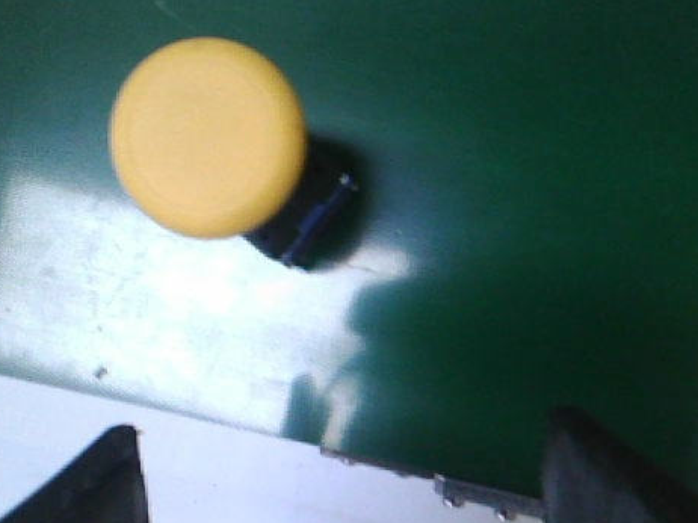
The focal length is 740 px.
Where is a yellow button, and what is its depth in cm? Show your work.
Position in the image: (209, 144)
Edge pixels: (208, 38), (208, 236)
Apparent size = 236 - 38 = 198 px
Actual size: about 3.9 cm
Distance from the camera = focal length * actual size / apparent size = 740 * 3.9 / 198 = 14.6 cm
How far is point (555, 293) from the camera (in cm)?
20.5
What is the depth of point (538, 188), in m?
0.21
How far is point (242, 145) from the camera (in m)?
0.14
